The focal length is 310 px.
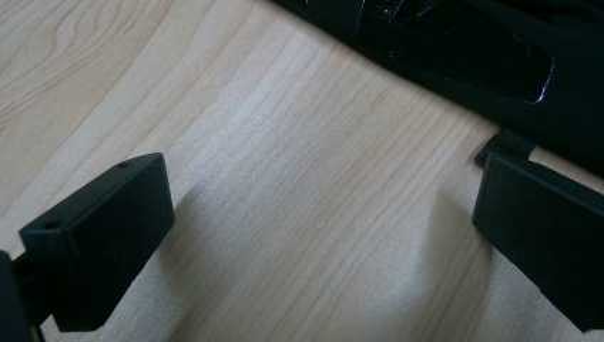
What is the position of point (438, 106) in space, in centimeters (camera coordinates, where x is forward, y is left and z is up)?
(11.2, -4.9, 2.4)

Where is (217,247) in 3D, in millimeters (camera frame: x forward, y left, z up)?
(92, 25, -23)

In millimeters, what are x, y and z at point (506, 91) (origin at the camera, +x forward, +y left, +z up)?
(106, -70, 27)

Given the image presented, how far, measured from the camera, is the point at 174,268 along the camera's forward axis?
0.294 feet

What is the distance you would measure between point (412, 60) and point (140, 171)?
0.322ft

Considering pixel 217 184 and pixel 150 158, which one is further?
pixel 217 184

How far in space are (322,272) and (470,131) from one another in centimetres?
7.1

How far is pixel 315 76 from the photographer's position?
116mm

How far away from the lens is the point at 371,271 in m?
0.09

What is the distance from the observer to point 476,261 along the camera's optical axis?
0.09 metres

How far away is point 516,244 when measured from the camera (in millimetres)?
72

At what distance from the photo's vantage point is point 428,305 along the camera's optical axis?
0.283ft

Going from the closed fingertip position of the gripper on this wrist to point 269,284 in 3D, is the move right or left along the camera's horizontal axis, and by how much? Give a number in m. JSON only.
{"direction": "left", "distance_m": 0.019}

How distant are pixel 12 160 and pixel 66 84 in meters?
0.03

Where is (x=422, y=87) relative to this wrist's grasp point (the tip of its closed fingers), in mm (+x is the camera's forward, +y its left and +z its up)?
(3, -35, 33)

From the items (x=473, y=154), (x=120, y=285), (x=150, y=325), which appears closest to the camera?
(x=120, y=285)

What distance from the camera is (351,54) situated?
4.75 inches

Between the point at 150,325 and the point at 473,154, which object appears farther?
the point at 473,154

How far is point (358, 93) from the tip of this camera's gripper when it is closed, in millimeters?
32

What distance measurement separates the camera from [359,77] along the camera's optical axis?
11.6 centimetres

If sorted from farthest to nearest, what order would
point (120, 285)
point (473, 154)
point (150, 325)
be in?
point (473, 154) > point (150, 325) > point (120, 285)

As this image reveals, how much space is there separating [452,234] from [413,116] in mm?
43

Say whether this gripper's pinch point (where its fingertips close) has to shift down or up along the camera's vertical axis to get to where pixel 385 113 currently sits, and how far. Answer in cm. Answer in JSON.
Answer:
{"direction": "up", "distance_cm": 2.3}

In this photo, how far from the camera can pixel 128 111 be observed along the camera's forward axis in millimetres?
110

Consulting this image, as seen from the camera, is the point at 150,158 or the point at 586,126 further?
the point at 586,126

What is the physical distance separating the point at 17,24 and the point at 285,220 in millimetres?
137

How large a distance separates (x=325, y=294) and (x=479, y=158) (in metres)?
0.07
